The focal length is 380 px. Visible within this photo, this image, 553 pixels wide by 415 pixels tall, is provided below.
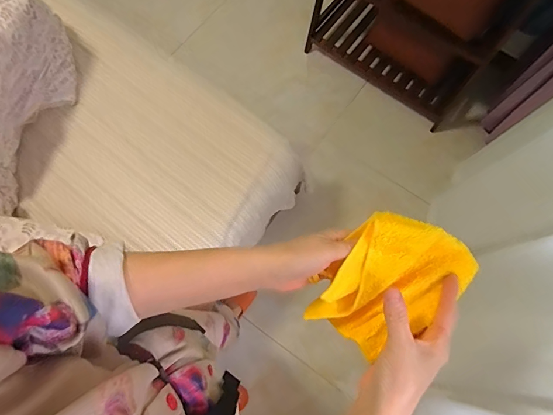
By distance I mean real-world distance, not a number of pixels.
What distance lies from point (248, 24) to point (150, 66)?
0.73 meters

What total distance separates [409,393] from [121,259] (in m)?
0.30

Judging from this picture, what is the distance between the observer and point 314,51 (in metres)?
1.68

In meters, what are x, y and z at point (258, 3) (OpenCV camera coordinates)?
(-0.085, -0.948, 1.778)

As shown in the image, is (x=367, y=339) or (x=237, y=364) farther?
(x=237, y=364)

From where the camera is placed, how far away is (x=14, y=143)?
997 mm

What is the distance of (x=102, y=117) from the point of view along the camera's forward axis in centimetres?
111.8

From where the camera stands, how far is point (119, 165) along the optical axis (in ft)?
3.61

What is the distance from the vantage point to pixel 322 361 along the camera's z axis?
4.437 feet

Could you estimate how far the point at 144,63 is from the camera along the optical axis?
46.87 inches

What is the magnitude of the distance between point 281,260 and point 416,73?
57.21 inches

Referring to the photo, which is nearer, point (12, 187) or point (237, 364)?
point (12, 187)

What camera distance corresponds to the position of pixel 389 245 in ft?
1.27

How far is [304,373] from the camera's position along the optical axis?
4.469 feet

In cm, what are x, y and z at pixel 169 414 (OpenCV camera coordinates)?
(-10.4, 20.1, 37.2)

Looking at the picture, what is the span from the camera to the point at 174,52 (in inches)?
66.99

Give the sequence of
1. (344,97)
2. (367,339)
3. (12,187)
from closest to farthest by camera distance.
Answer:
1. (367,339)
2. (12,187)
3. (344,97)

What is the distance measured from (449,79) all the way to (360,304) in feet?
4.51

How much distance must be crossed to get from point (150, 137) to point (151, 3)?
97.6 centimetres

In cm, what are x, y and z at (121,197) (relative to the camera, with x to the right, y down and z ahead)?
(-43.0, -2.8, 106.5)

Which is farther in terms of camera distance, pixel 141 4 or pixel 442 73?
pixel 141 4

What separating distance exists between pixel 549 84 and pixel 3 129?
62.99 inches

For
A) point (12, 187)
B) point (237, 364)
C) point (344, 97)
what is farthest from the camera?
point (344, 97)
